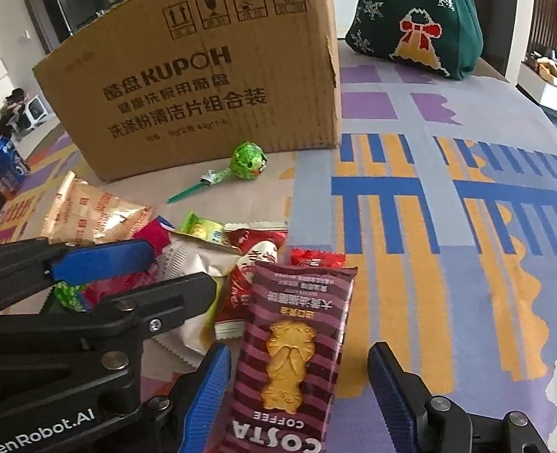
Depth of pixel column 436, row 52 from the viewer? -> Around 25.1cm
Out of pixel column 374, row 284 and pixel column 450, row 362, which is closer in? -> Pixel column 450, row 362
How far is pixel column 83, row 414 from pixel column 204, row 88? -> Around 18.6cm
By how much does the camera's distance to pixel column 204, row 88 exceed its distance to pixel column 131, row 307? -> Around 9.6cm
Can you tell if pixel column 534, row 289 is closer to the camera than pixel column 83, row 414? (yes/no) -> No
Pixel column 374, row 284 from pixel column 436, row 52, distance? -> Around 29.4cm
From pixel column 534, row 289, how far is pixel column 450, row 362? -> Around 7.4cm
